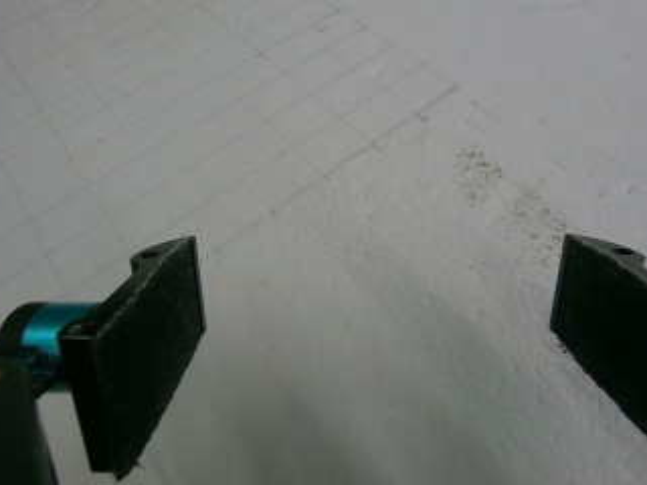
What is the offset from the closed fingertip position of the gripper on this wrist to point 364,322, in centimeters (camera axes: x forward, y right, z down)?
(2.0, 0.2, 1.8)

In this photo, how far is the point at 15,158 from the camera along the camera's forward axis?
0.183 metres

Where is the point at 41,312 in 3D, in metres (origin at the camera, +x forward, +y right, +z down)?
(0.073, -0.047, 0.012)

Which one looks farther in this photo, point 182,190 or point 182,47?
point 182,47

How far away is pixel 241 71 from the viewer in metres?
0.199

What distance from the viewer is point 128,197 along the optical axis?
0.166m

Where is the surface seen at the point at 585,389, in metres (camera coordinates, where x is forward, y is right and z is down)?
(0.116, 0.070, 0.039)

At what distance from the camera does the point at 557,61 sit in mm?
184

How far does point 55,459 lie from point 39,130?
0.139 meters

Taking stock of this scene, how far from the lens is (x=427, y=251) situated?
0.142 metres

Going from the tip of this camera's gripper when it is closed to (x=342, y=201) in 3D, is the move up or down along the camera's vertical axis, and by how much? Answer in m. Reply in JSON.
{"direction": "up", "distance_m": 0.021}

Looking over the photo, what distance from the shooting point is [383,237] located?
0.481 feet

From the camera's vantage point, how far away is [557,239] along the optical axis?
140 mm

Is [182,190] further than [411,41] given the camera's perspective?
No

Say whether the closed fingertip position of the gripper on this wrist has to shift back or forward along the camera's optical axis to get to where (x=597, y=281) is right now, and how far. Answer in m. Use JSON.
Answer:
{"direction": "back", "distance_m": 0.029}

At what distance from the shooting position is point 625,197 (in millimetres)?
146

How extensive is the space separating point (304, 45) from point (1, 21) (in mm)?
173

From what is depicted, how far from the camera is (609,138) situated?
16.0 centimetres

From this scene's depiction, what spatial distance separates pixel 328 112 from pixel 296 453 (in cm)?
12.7

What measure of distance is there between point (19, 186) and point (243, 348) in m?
0.119

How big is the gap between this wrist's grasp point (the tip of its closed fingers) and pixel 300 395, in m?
0.041

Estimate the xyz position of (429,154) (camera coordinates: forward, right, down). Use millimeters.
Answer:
(163, 40, -33)

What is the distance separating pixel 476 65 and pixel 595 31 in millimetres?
59

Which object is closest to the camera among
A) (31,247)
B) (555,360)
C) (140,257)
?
(140,257)

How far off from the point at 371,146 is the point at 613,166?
0.087m

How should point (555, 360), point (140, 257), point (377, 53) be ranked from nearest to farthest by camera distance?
point (140, 257) < point (555, 360) < point (377, 53)

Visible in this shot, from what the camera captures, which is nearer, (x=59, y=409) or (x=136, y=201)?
(x=59, y=409)
